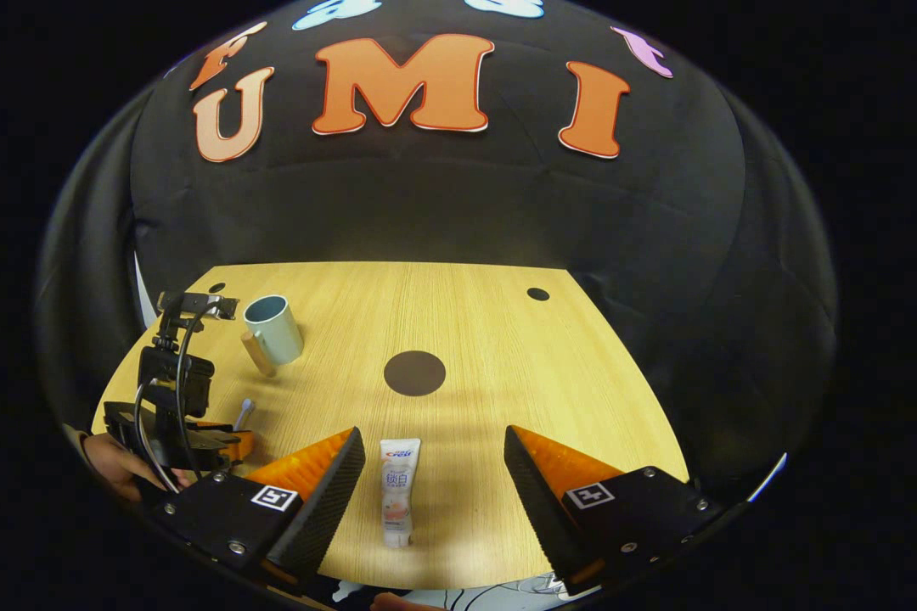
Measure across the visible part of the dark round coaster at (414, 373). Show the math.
Actual size ≈ 8.5 cm
Edges: (384, 373), (445, 373)
Size in the image = 445 - 384 = 61 px
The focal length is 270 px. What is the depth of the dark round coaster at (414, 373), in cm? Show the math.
Distance = focal length × actual size / size in the image = 270 × 8.5 / 61 = 37.6 cm
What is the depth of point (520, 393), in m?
0.337
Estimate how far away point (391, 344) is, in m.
0.421
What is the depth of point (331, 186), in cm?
50.4
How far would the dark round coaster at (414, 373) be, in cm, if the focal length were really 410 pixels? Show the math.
Distance = focal length × actual size / size in the image = 410 × 8.5 / 61 = 57.1 cm
